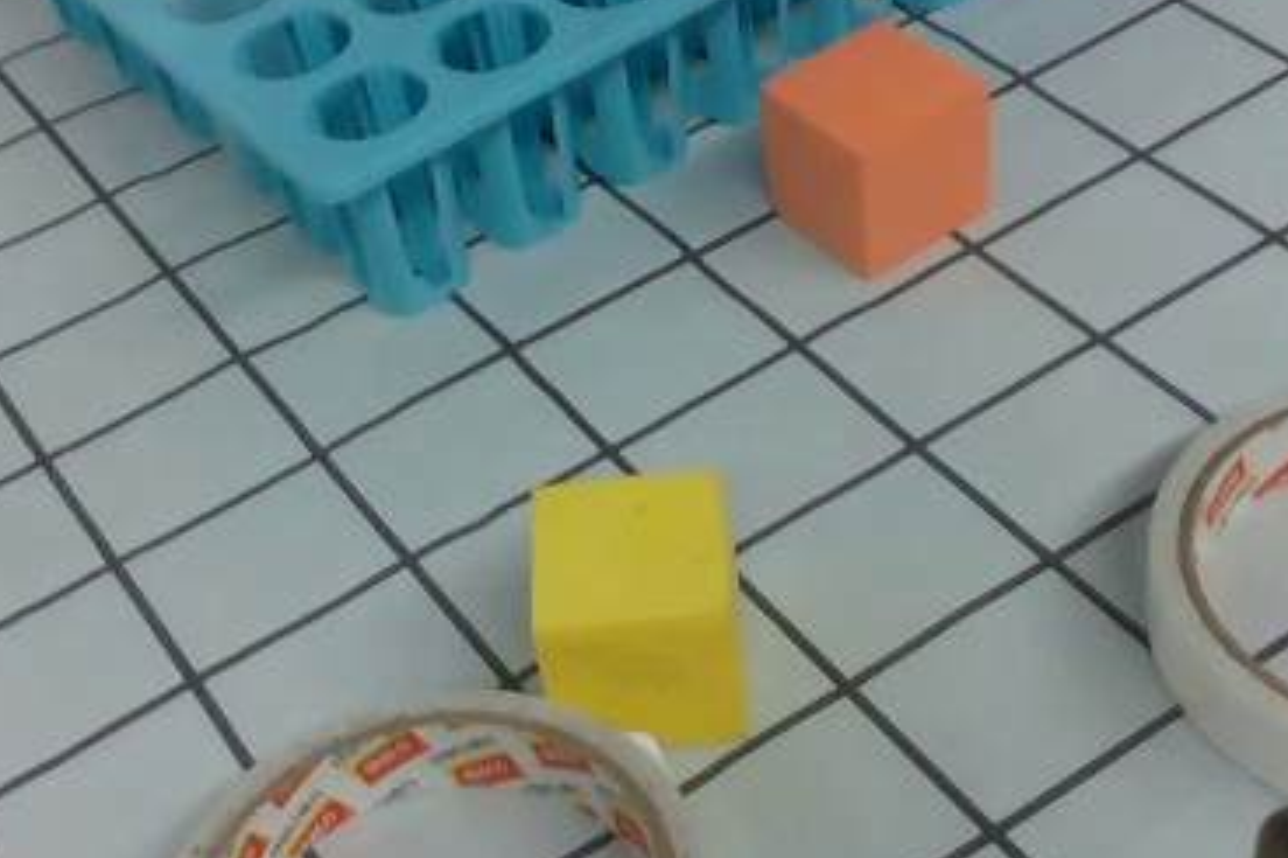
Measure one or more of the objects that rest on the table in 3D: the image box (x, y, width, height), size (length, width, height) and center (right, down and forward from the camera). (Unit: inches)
1. yellow cube: [532, 473, 217, 273]; [1.3, 1.3, 1.4]; [0.0, 1.4, 14.8] in

